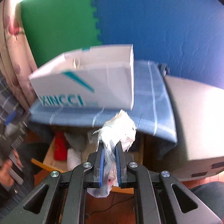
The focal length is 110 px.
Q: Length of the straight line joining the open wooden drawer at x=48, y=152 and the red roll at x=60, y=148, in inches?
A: Around 2.3 inches.
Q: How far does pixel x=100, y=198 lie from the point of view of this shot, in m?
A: I'd say 0.454 metres.
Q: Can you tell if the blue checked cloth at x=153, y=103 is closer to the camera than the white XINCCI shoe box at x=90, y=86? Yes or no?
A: No
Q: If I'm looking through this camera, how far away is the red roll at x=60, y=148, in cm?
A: About 38.8 centimetres.
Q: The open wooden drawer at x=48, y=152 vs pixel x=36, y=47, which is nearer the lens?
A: The open wooden drawer at x=48, y=152, I think.
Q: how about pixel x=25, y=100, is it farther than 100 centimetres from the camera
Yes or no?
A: No
